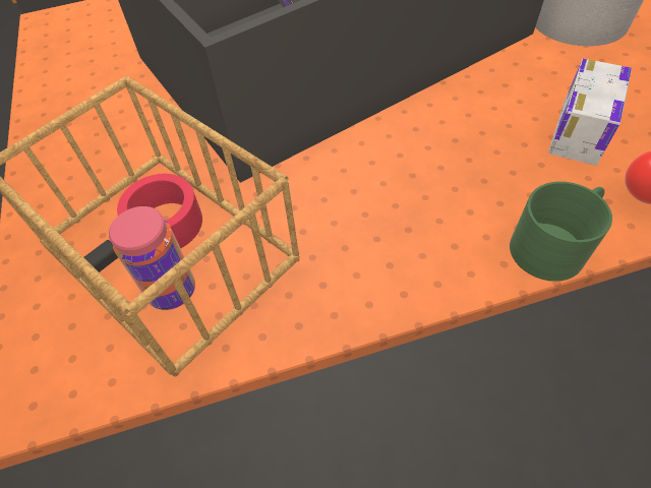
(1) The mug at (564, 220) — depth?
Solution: 63.9cm
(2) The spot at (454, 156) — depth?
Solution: 73.9cm
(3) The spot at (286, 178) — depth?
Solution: 52.3cm
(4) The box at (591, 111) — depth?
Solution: 66.9cm
